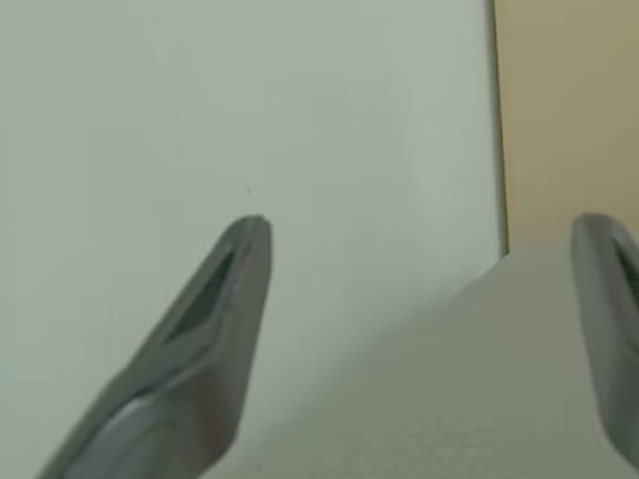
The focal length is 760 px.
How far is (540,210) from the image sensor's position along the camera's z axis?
1.390m

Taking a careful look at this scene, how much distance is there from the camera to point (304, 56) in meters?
0.889

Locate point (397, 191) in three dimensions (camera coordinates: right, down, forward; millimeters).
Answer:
(114, -70, 1111)

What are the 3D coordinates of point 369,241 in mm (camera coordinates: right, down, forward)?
(69, 2, 1048)

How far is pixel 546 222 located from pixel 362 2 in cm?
61.4

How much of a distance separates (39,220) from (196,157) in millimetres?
182

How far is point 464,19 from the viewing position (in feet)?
4.208

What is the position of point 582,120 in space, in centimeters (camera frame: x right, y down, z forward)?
(46.7, -21.1, 130.8)

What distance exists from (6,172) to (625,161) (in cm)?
104.7

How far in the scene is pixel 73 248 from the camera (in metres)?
0.650

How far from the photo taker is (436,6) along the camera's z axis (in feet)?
3.903

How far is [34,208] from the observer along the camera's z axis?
0.614 metres

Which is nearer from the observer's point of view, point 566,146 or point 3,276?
point 3,276

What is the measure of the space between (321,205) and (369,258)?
5.71 inches

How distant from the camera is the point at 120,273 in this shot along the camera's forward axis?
0.694m

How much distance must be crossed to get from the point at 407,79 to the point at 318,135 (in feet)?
0.846

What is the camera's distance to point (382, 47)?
1.043 m

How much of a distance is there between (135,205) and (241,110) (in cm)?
17.0

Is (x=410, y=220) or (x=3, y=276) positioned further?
(x=410, y=220)

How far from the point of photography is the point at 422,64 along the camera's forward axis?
1.151 metres
